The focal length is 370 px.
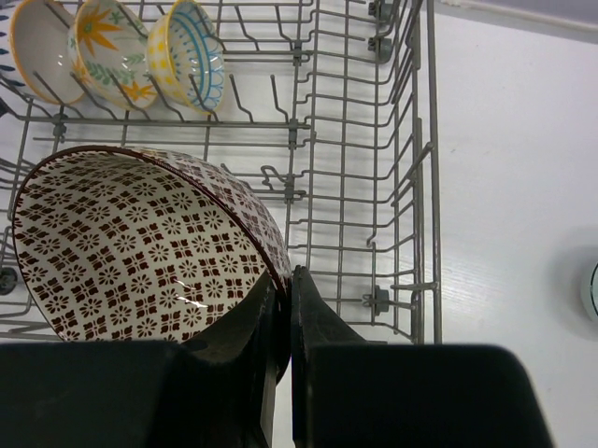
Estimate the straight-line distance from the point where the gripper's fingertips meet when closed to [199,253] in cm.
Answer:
5.8

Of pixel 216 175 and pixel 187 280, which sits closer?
pixel 216 175

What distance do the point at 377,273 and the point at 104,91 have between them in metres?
0.371

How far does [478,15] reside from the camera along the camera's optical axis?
0.502 meters

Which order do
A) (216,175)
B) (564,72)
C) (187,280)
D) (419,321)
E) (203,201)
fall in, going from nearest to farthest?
1. (216,175)
2. (203,201)
3. (187,280)
4. (419,321)
5. (564,72)

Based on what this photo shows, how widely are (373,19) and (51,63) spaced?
1.308 feet

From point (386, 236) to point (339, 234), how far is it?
0.214 ft

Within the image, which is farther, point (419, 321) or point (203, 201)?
point (419, 321)

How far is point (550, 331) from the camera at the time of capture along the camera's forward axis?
0.441 meters

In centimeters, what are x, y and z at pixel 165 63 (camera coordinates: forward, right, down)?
(36.8, -13.6, -16.4)

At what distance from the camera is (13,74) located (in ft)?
1.271

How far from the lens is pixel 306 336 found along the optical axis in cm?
7.8

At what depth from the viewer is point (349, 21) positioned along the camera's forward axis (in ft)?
1.585

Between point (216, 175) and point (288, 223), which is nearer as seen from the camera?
point (216, 175)

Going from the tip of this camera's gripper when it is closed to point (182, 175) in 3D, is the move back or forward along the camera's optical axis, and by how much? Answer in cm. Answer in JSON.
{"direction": "back", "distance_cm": 4.0}

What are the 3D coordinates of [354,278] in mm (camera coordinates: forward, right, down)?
(435, 63, 61)

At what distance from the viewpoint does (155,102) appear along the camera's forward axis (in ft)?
1.554

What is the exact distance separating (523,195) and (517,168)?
0.036 meters

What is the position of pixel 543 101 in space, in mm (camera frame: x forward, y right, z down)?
(480, 319, -165)

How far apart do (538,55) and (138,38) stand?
0.521 m

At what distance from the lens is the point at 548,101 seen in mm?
479

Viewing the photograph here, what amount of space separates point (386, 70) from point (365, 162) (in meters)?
0.130

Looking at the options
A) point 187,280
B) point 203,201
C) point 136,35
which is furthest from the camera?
point 136,35

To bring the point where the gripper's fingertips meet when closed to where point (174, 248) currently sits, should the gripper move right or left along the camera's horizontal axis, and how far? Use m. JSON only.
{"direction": "left", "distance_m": 0.059}

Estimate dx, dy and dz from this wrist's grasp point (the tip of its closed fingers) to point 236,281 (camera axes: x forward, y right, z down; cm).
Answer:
(3.4, -2.6, 0.8)

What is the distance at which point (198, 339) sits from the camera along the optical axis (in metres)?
0.077

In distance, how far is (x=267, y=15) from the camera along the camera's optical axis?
48.8cm
